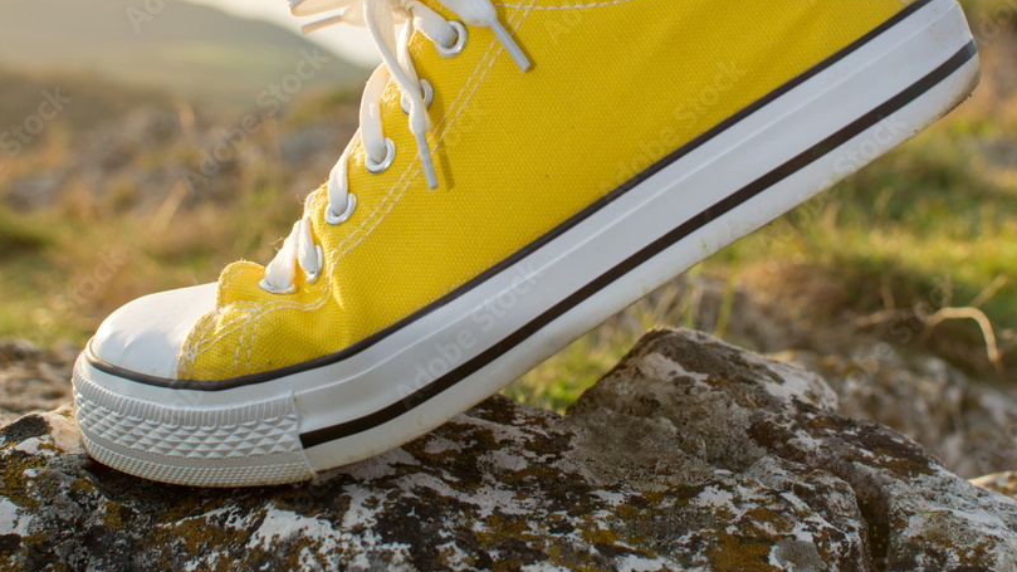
what is distance of the white rubber sole to the camera -> around 31.0 centimeters
How far is the yellow sneaker seen at (532, 175) from the yellow canvas upper seen at (581, 99)? -> around 2.4 centimeters
How far does the white toe cap seen at (152, 330) sit from the white rubber sole seen at (538, 277)? -> around 10.7 centimeters
